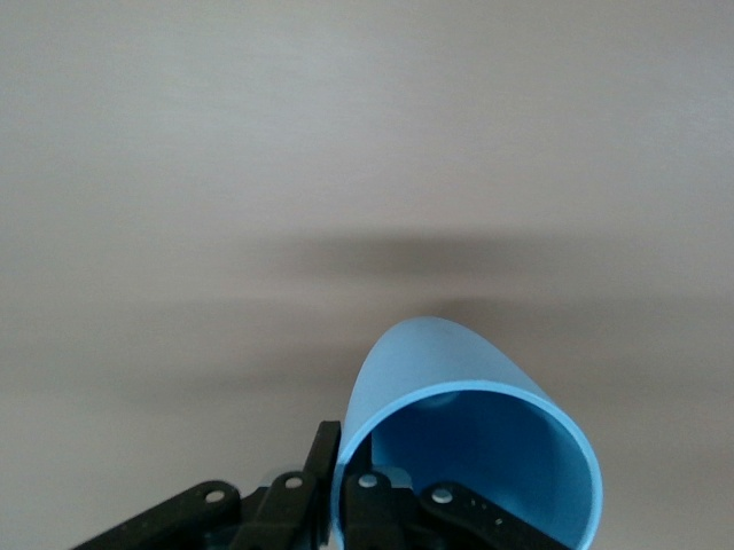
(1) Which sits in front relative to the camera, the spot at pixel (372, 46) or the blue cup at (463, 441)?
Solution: blue cup at (463, 441)
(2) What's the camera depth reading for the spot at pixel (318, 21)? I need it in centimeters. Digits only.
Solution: 27.2
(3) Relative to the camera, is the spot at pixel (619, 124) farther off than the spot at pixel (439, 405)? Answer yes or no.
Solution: yes
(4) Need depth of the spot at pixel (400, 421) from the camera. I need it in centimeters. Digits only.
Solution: 23.1
